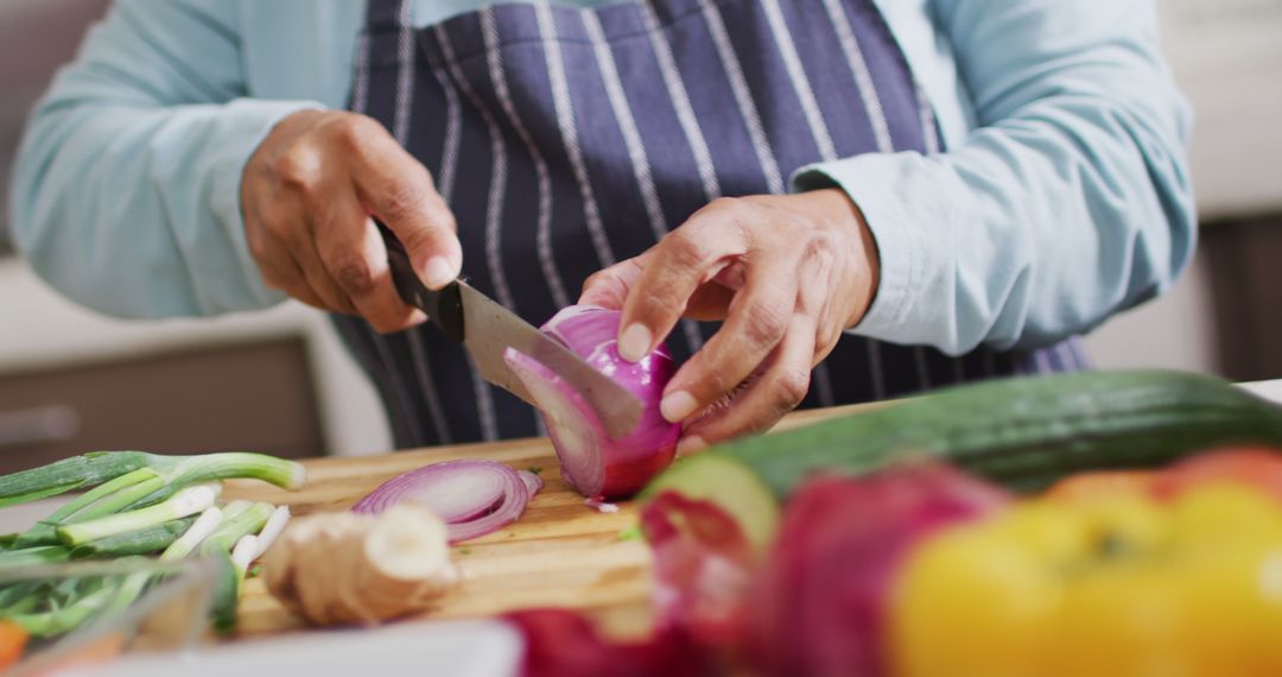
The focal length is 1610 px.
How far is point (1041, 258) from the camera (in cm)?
89.6
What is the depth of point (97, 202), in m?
1.037
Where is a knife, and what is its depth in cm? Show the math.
Location: (506, 335)
Edges: (374, 222), (636, 424)
Size in the image = √((636 - 374)² + (424 - 222)²) = 331 px
Actual size ≈ 16.0 cm
Distance from the camera = focal length · actual size / size in the image = 1610 · 16.0 / 331 = 77.8 cm
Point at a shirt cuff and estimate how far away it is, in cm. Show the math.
Location: (229, 176)
Edges: (247, 99), (251, 296)
Size in the image = √((251 - 247)² + (296 - 99)²) = 197 px
Actual size ≈ 11.6 cm
Distance from the camera = focal length · actual size / size in the image = 1610 · 11.6 / 197 = 94.8 cm
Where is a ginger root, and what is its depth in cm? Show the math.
Location: (361, 565)
Edges: (266, 576), (448, 555)
Size in the image = √((448 - 266)² + (576 - 555)²) = 183 px
Actual size ≈ 6.9 cm
Distance from the camera = focal length · actual size / size in the image = 1610 · 6.9 / 183 = 60.7 cm
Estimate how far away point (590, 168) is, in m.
0.965
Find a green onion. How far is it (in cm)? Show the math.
Location: (227, 472)
Edges: (127, 506), (302, 464)
Size in the image = √((302 - 127)² + (506 - 464)²) = 180 px
Actual size ≈ 8.9 cm
Distance from the camera = focal length · actual size / size in the image = 1610 · 8.9 / 180 = 79.6 cm
